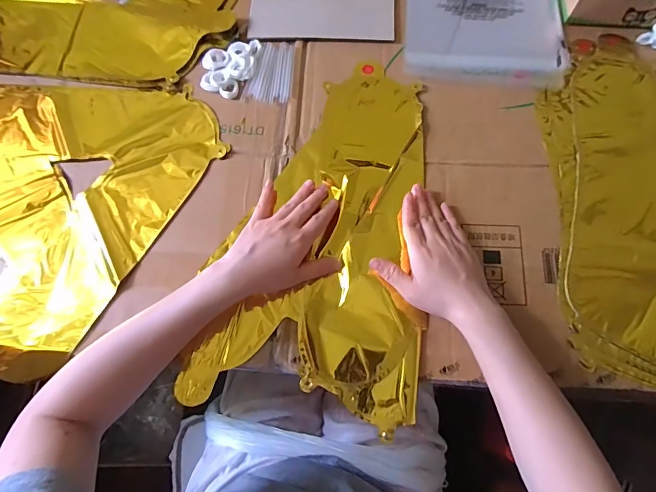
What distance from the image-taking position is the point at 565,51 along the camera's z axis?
1.723ft

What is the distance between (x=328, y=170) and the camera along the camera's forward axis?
0.482 m

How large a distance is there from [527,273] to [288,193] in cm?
28.5

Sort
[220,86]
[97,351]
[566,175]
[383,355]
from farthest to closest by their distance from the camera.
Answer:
[220,86], [566,175], [383,355], [97,351]

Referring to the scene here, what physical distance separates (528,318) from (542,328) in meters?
0.016

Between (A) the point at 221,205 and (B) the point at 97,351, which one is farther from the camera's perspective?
(A) the point at 221,205

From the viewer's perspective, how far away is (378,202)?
46.2 centimetres

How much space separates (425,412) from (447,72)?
1.568ft

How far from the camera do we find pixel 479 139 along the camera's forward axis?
0.490 meters

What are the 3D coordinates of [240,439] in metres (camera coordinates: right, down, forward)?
(-0.121, 0.267, 0.551)

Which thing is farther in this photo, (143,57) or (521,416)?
(143,57)

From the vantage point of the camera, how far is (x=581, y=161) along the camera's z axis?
1.555ft

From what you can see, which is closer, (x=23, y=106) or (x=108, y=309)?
(x=108, y=309)

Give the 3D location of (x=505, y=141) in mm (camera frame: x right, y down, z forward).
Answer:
(214, -126, 488)

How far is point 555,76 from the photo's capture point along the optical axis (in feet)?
1.688

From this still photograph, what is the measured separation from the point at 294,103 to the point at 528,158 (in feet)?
0.964

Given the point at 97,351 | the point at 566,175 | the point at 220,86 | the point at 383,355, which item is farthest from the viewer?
the point at 220,86

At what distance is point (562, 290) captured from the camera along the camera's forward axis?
43.6cm

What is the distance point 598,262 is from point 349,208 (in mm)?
275

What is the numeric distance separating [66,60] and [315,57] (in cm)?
34.1

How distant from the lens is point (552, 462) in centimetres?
34.5

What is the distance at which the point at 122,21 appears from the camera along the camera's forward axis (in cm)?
55.9

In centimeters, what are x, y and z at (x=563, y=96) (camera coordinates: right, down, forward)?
(29.5, -18.7, 50.8)
